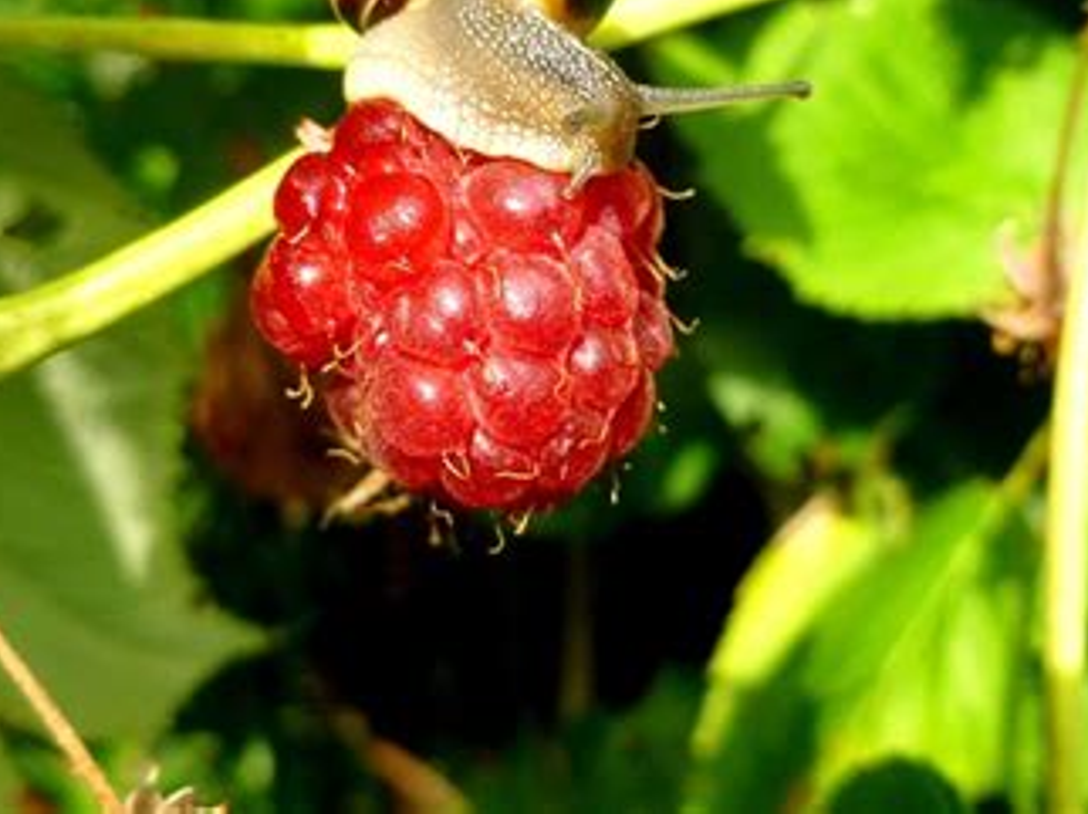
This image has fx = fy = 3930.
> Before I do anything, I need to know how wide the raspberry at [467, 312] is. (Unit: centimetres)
2.3 centimetres
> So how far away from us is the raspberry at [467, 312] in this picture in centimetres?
20.1 centimetres
